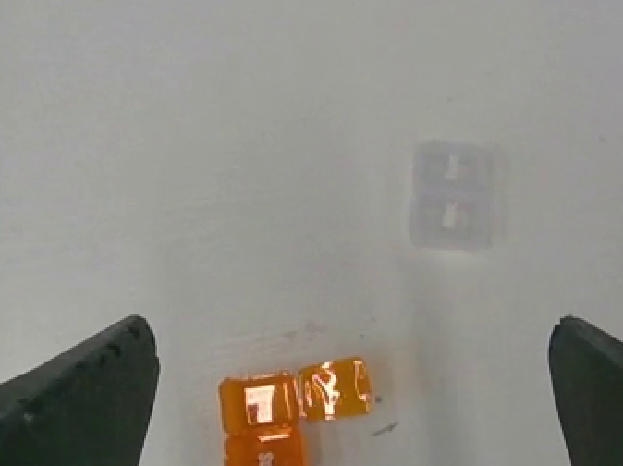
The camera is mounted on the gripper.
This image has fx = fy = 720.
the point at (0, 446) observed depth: 87 millimeters
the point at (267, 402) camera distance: 363 millimeters
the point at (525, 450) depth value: 385 millimeters
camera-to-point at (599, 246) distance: 416 millimeters
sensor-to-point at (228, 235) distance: 412 millimeters
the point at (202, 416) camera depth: 386 millimeters
